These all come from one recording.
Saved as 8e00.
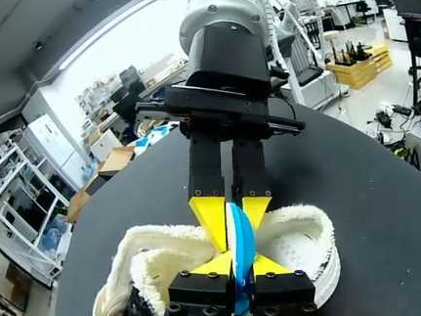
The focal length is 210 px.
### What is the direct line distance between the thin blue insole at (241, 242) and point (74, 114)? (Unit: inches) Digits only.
212.8

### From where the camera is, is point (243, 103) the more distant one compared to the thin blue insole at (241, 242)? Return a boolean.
true

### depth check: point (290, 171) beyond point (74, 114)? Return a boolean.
false

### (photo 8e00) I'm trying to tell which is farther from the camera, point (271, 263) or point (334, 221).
point (334, 221)

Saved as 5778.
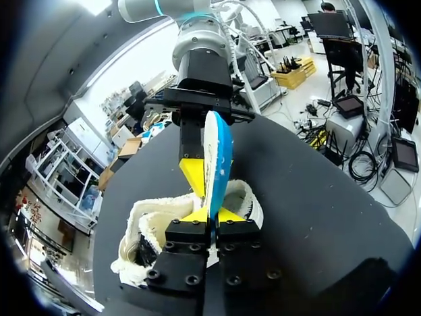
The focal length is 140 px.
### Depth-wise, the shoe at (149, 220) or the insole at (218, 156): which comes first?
insole

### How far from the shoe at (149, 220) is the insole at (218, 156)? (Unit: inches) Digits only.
3.6

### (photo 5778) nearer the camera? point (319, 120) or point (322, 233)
point (322, 233)

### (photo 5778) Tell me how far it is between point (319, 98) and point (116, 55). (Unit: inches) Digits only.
198.7

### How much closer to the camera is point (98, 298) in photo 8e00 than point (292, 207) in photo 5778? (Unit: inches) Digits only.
1.4

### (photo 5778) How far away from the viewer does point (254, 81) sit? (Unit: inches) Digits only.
59.6

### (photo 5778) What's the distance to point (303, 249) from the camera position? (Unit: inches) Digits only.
4.3

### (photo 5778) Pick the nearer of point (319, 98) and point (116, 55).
point (319, 98)

